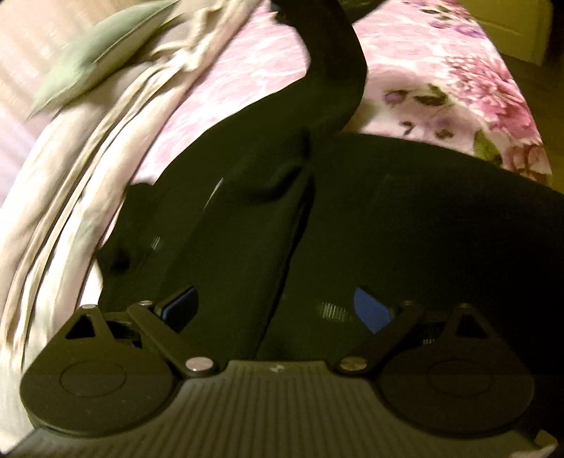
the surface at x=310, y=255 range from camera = 0.282 m
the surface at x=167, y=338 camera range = 0.072 m
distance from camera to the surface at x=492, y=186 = 0.219 m
